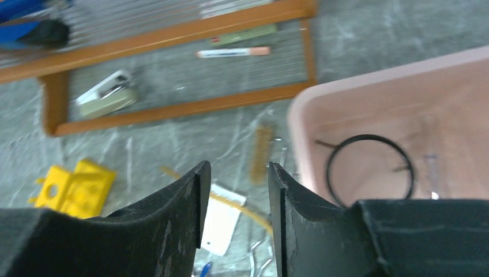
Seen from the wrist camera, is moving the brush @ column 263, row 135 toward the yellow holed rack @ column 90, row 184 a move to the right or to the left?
left
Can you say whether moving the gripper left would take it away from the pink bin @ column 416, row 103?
Yes.
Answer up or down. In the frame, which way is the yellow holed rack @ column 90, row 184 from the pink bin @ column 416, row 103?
down
